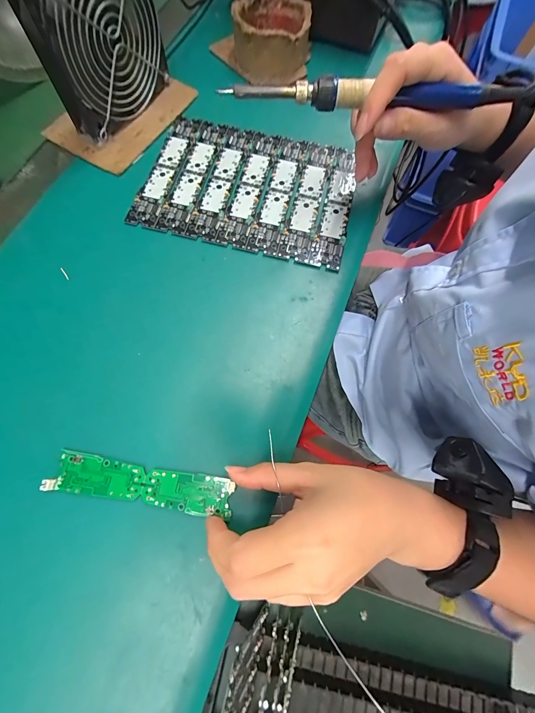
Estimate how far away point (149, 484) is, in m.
0.204
